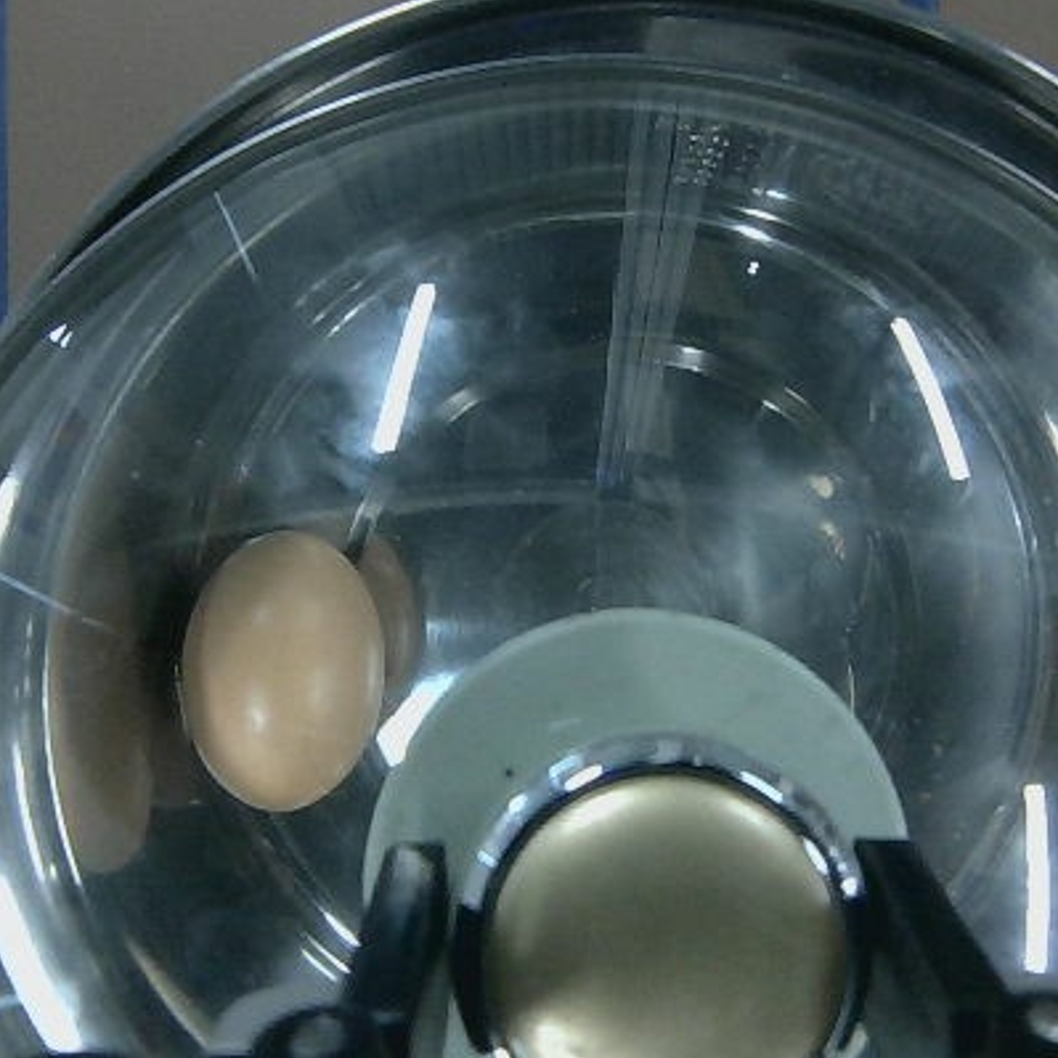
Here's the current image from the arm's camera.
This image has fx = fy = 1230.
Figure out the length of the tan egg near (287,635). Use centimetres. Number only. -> 5.8
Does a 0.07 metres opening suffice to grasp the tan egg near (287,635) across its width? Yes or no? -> Yes.
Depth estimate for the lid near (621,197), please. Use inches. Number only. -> 9.6
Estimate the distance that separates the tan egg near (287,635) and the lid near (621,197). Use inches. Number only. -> 4.4
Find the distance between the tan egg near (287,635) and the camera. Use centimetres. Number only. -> 25.2
